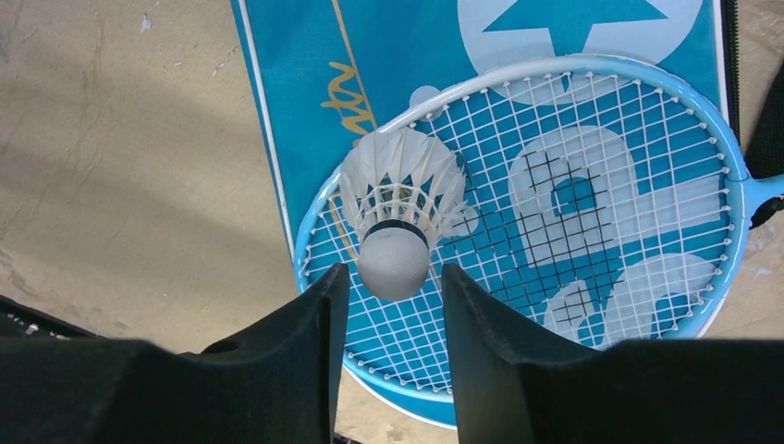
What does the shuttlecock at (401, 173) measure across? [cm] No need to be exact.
Maybe 6 centimeters.

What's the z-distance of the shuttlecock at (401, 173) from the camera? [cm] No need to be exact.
The depth is 17 centimeters.

